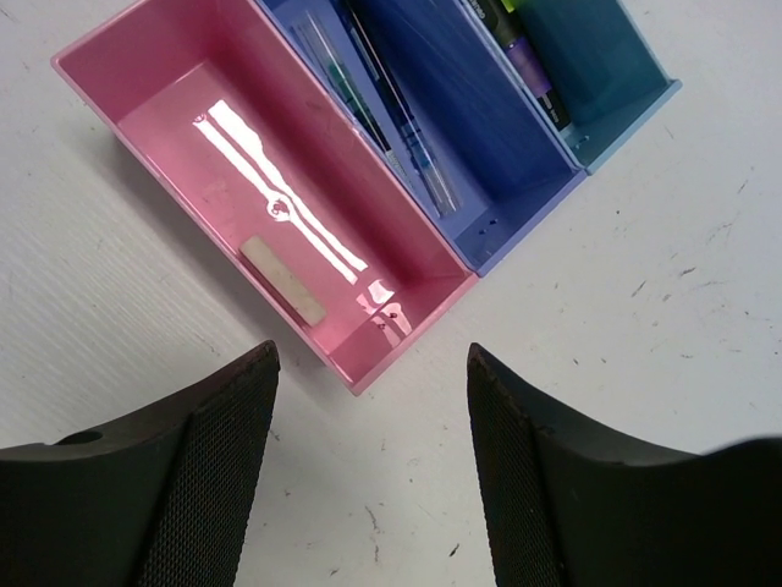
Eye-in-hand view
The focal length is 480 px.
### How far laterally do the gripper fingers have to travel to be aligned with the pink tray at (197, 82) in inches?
3.7 in left

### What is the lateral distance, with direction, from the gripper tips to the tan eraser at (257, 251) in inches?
2.4 in left

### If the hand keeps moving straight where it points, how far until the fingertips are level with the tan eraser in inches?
3.3 in

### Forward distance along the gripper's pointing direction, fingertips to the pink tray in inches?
6.2 in

